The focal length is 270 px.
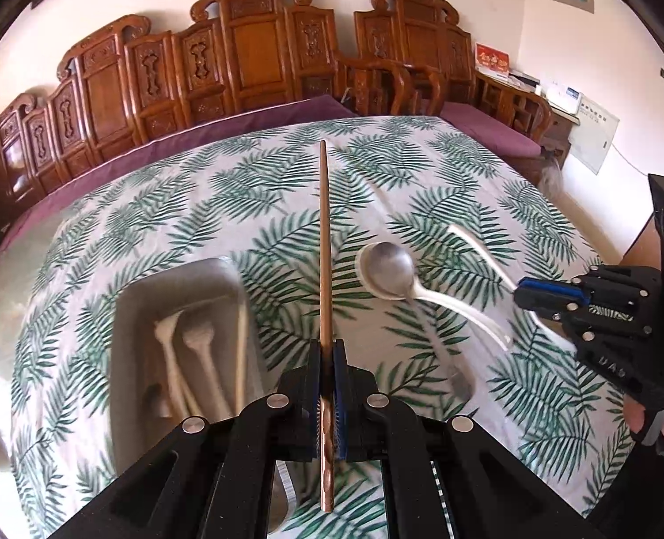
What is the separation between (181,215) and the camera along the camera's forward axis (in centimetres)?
33.6

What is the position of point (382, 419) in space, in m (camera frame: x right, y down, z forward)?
(0.015, 0.043, 0.069)

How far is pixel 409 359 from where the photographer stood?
8.34 inches

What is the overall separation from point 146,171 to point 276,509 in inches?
23.51

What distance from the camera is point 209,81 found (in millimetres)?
843

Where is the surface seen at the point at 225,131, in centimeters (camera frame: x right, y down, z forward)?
(-37.0, -49.2, 81.8)

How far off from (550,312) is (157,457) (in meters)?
0.21

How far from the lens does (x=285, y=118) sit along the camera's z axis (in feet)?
2.85

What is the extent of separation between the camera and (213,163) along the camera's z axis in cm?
43.3

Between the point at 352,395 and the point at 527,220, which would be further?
the point at 527,220

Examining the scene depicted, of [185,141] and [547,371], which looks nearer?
[547,371]

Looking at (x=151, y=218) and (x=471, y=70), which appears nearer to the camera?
(x=151, y=218)

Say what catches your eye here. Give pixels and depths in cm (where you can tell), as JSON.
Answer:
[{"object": "chopstick", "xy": [324, 254]}, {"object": "tray", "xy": [120, 333], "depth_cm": 17.1}]

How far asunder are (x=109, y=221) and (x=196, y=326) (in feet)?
1.04

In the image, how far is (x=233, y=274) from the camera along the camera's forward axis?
0.699 ft

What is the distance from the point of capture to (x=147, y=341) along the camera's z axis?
20.8cm

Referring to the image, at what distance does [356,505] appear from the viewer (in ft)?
0.45

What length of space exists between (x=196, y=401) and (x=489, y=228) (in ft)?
1.27
